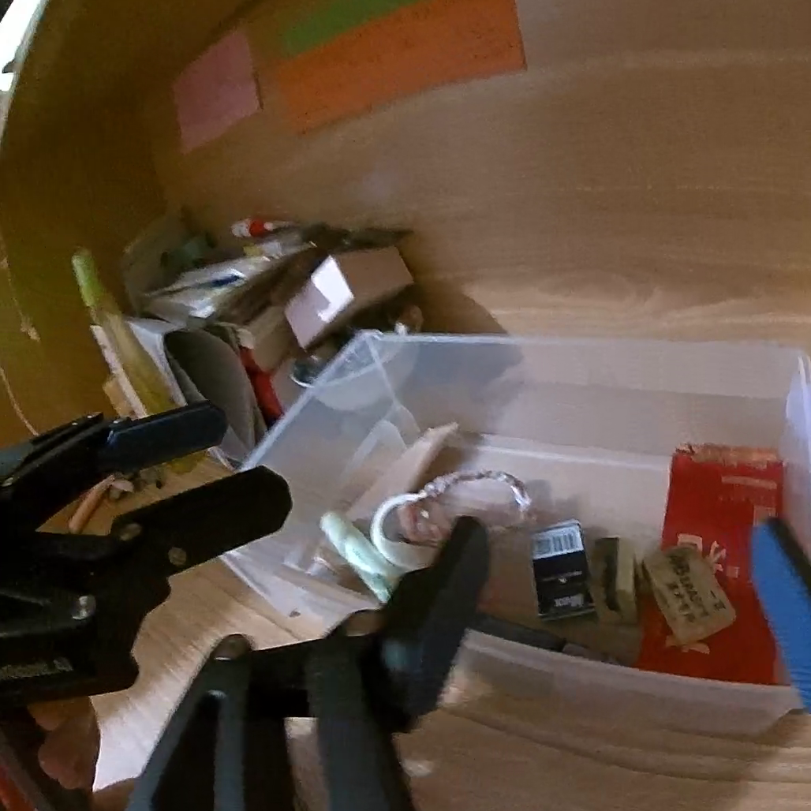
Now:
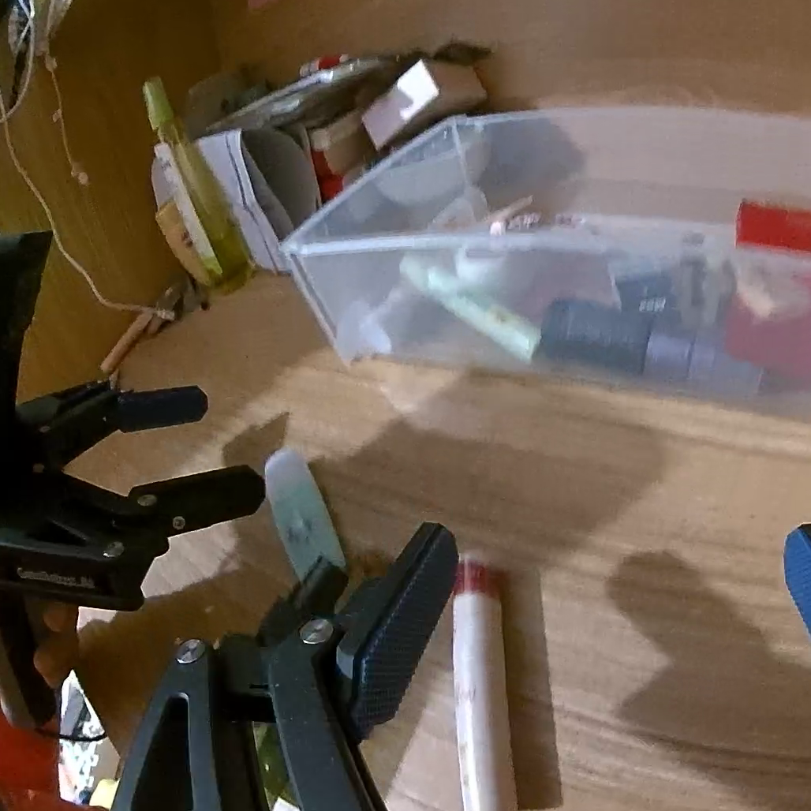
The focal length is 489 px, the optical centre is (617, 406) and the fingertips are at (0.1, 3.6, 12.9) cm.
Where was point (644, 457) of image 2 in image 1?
[557, 774]
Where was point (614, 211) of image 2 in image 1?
[543, 439]
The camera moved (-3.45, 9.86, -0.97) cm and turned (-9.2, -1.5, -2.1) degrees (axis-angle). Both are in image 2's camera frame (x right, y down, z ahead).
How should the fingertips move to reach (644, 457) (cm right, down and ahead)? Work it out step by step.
Match in image 1: (557, 774)
Lens distortion: too large to triangulate
Estimated depth ≈ 18.2 cm
Right of the camera = (x - centre x) · depth / focal length = (644 - 617) · 18.2 / 489 = 1.0 cm
Down from the camera = (y - centre y) · depth / focal length = (457 - 406) · 18.2 / 489 = 1.9 cm
Offset = (right, down, depth) - fingertips = (1.0, 1.9, 18.2) - (0.1, 3.6, 12.9) = (0.9, -1.7, 5.3) cm
Is that point where the fingertips would close? no
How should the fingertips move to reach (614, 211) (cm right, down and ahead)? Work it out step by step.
Match in image 1: (543, 439)
Lens distortion: too large to triangulate
Estimated depth ≈ 30.4 cm
Right of the camera ≈ -0.2 cm
Down from the camera ≈ -12.9 cm
Offset = (right, down, depth) - fingertips = (-0.2, -12.9, 30.4) - (0.1, 3.6, 12.9) = (-0.3, -16.5, 17.5) cm
Is that point where the fingertips would close? no
